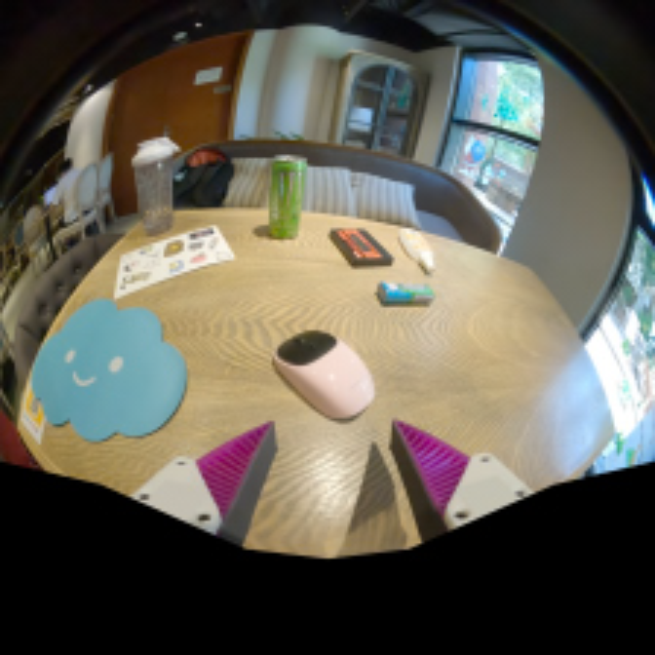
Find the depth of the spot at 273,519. Roughly 15.2cm from the viewpoint.
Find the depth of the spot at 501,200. Roughly 130.4cm from the viewpoint.
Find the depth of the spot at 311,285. Roughly 35.8cm from the viewpoint.
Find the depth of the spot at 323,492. Roughly 17.4cm from the viewpoint.
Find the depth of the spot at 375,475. Roughly 18.9cm from the viewpoint.
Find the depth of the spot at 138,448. Roughly 16.3cm from the viewpoint.
